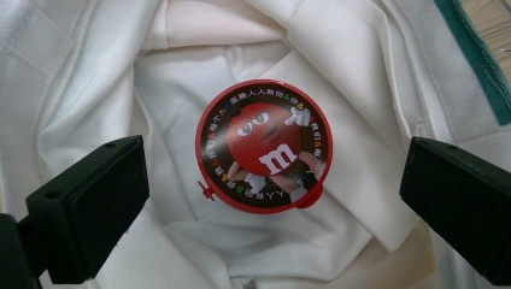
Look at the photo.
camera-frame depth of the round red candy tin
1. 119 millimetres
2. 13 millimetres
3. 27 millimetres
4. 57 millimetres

1. 119 millimetres

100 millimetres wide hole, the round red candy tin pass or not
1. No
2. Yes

2. Yes

